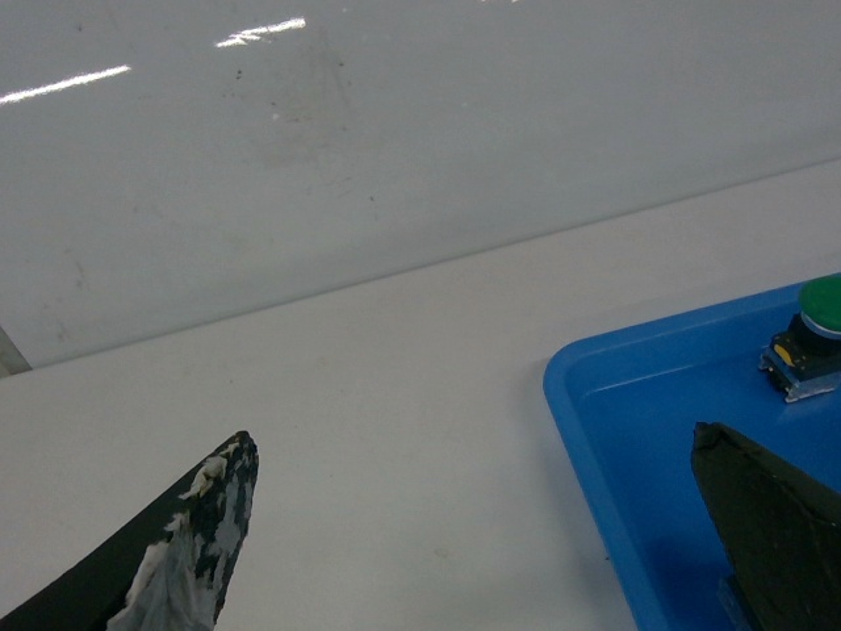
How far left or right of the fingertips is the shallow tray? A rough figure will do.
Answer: right: 12cm
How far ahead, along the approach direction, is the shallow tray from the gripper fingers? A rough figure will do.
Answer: 20cm
